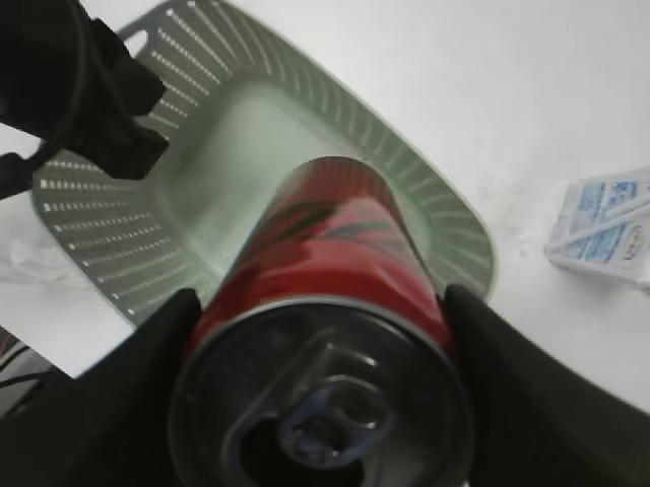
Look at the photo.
Find which of the cola at (x=330, y=264) and the basket at (x=123, y=255) lies farther from the camera. Reply in plain English.
It's the basket.
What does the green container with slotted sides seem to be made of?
Plastic
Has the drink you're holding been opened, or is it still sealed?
It's been opened
Work out whether point (x=497, y=111) or point (x=238, y=378) is the more distant one. Reply in plain English.
That's point (x=497, y=111).
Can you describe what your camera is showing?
A red drink can is held up close between dark gripper fingers above a green slotted basket on a white surface, with a small blue and white package off to the right.
